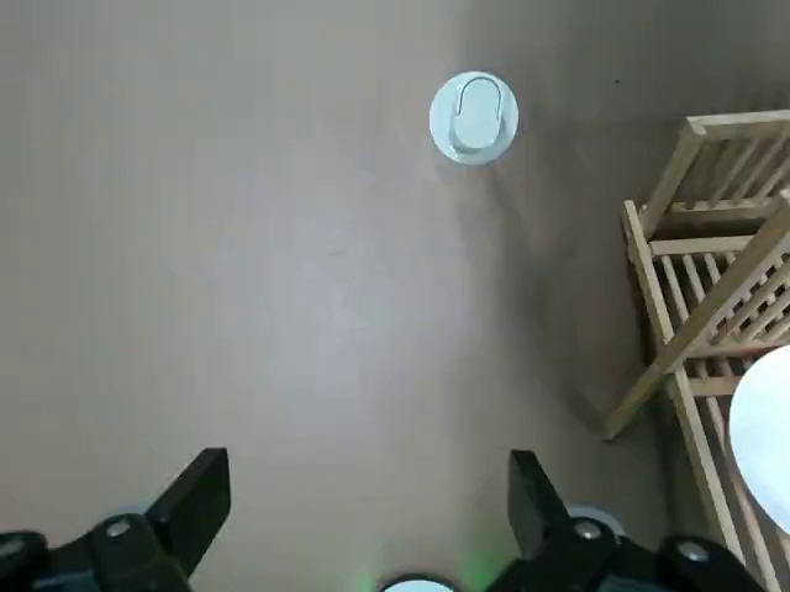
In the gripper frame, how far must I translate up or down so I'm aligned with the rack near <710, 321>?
Up: 0.3 inches
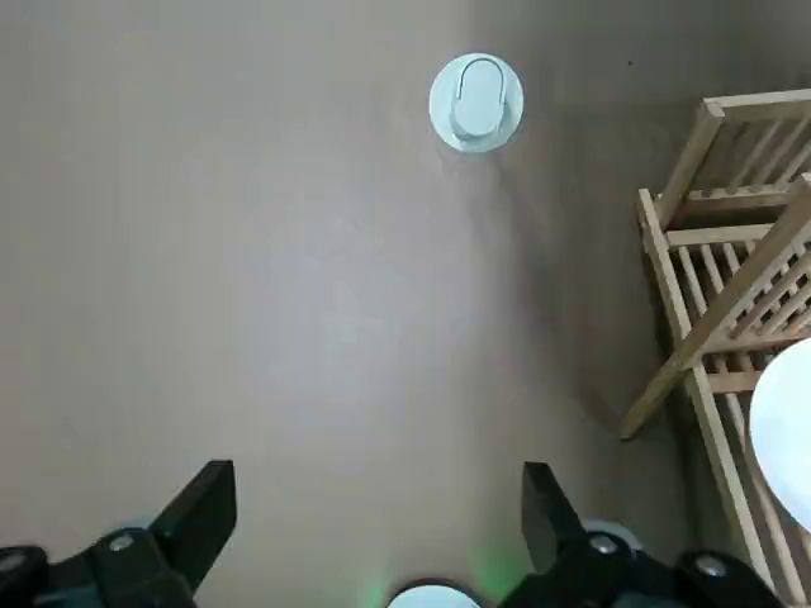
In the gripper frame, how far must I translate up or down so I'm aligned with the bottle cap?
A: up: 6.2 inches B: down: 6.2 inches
A: up: 6.2 inches
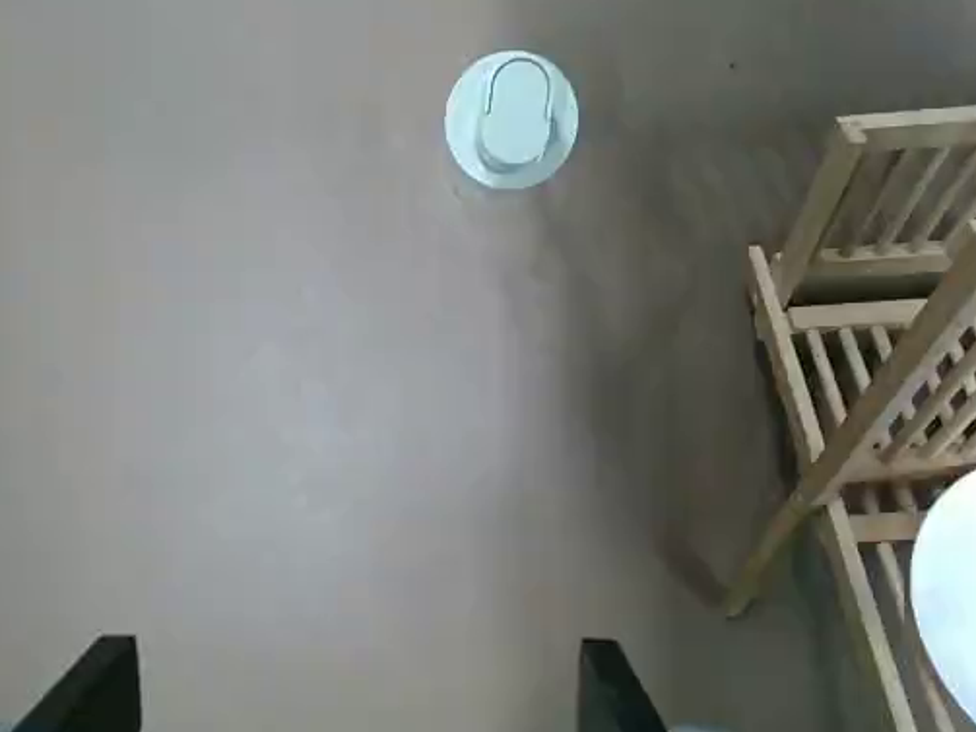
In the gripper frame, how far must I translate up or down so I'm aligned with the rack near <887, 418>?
Up: 0.6 inches
